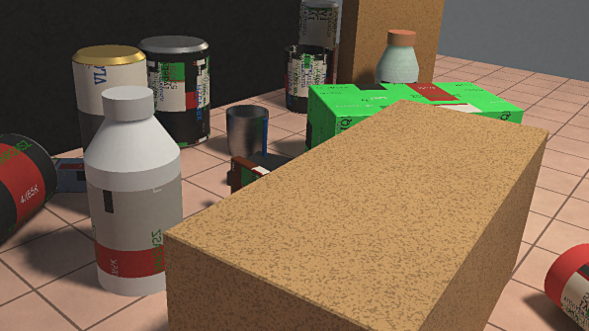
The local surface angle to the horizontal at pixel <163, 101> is 90°.
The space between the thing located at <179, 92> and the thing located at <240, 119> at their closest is 29 millimetres.
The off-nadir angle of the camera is 66°.
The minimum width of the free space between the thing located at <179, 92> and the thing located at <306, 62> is 128 millimetres.
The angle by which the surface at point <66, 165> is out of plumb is 89°.
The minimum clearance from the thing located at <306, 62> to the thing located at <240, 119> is 124 millimetres.
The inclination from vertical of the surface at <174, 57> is 2°.
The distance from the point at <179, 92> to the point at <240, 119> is 71 millimetres.
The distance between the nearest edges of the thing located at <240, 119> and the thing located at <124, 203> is 171 millimetres.
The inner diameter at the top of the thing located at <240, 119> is 39 millimetres.
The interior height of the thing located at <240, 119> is 38 millimetres.
